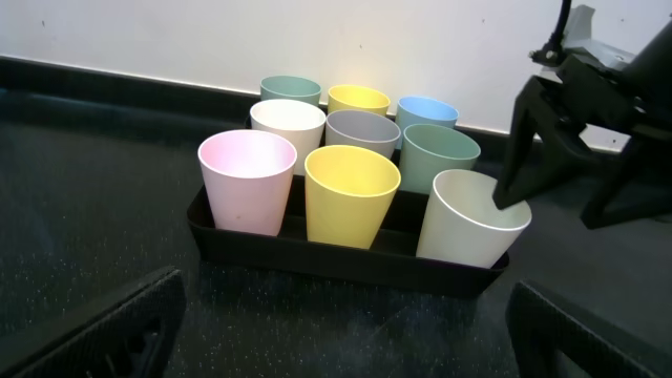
A gripper closing on the yellow cup seen at [353, 177] needs an opening of about 6.4 cm.
The width of the pink cup seen at [246, 156] is 6.6 cm.
